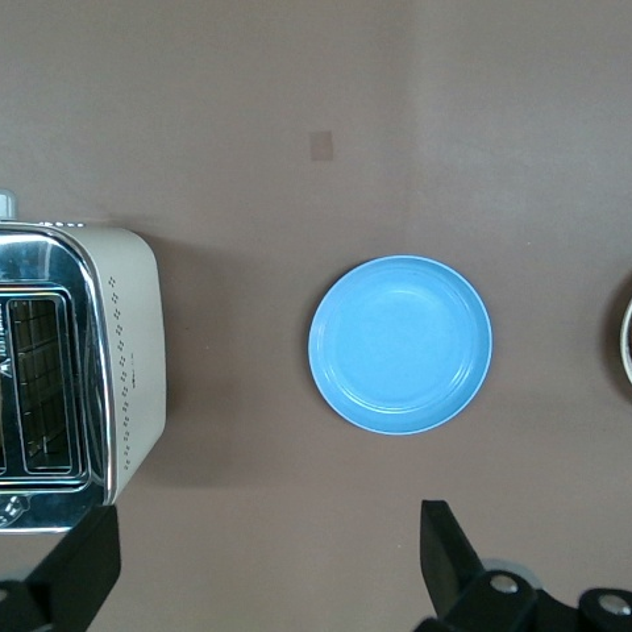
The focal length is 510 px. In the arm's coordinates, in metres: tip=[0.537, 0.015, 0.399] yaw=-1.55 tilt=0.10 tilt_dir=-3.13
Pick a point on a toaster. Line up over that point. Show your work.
Toaster: pixel (124, 356)
Going straight down, the gripper lands at: (296, 310)
Gap right in the picture: about -0.142 m
Gap up in the picture: about -0.013 m
Picture right, in the arm's axes = (cos(yaw), sin(yaw)) = (cos(-1.55), sin(-1.55)) = (0.021, -1.000)
Picture up, in the arm's axes = (-sin(yaw), cos(yaw)) = (1.000, 0.021)
Move = gap right * picture right + gap up * picture up = -0.142 * (0.021, -1.000) + (-0.013) * (1.000, 0.021) = (-0.016, 0.142) m
Target = tip + move = (0.537, 0.015) + (-0.016, 0.142) = (0.521, 0.157) m
Length of the move = sqrt((-0.016)^2 + 0.142^2) = 0.143 m
Lined up already (within 0.02 m)? 0.143 >= 0.02, so no
